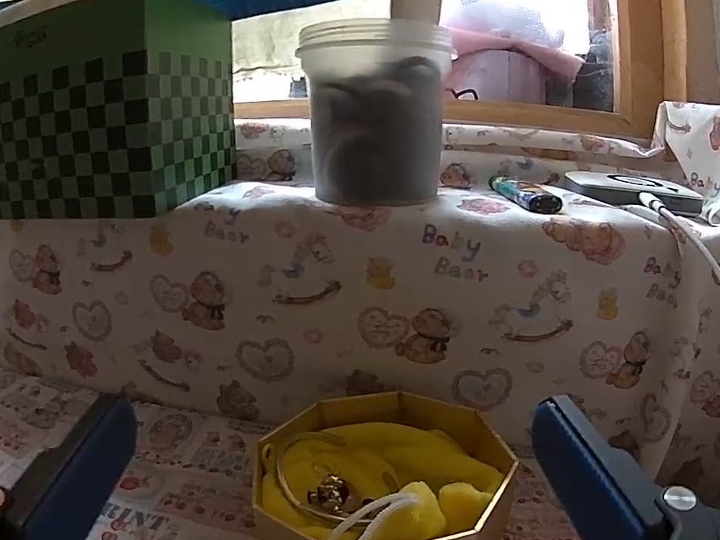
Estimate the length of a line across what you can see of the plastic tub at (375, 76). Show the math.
True size ≈ 7.5 cm
Edge pixels: (311, 112), (441, 112)
Size in the image = 441 - 311 = 130 px
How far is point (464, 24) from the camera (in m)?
0.389
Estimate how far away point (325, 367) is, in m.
0.277
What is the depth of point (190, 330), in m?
0.285
